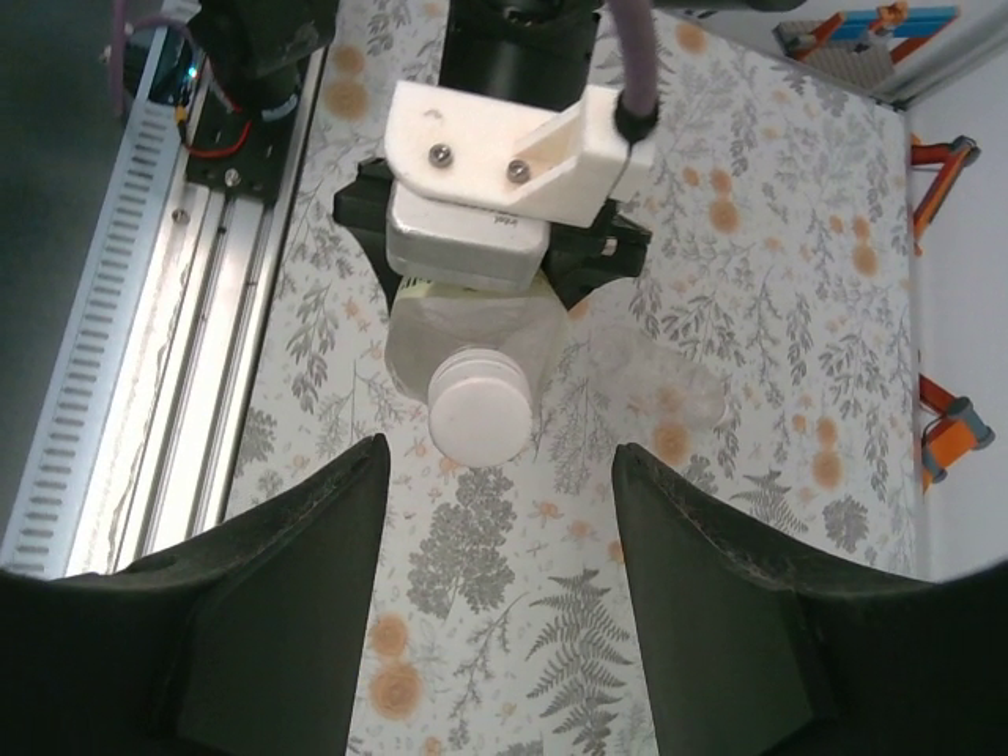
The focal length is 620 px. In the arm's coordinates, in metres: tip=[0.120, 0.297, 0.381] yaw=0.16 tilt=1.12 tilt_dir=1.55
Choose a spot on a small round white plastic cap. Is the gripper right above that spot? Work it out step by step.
Small round white plastic cap: pixel (485, 415)
Going straight down, the gripper lands at: (466, 463)
Error right in the picture ≈ 0.003 m
Error up in the picture ≈ 0.013 m
Picture right, in the arm's axes = (cos(yaw), sin(yaw)) = (cos(0.16), sin(0.16)) = (0.987, 0.159)
Picture up, in the arm's axes = (-sin(yaw), cos(yaw)) = (-0.159, 0.987)
Move = error right × picture right + error up × picture up = 0.003 × (0.987, 0.159) + 0.013 × (-0.159, 0.987) = (0.001, 0.013) m
Goal = tip + move = (0.120, 0.297) + (0.001, 0.013) = (0.121, 0.310) m
Distance to move = √(0.001² + 0.013²) = 0.013 m
Lined up (within 0.02 m)? 0.013 < 0.02, so yes
